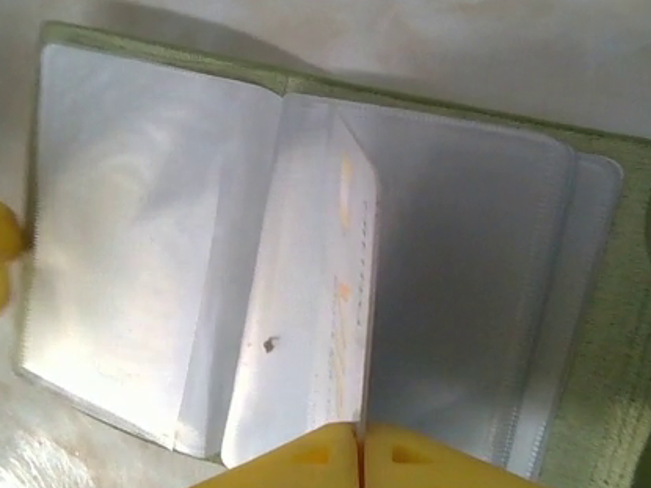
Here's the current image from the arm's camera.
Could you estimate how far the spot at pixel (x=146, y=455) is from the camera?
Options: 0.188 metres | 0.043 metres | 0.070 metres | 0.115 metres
0.188 metres
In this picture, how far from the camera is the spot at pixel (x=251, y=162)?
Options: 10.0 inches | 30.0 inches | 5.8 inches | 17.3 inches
5.8 inches
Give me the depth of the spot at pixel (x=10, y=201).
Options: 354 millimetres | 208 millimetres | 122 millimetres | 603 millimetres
208 millimetres
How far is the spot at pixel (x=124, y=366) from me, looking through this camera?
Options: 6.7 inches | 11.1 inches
6.7 inches
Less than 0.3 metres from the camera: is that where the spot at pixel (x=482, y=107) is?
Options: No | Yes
Yes
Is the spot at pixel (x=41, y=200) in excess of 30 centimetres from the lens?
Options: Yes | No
No
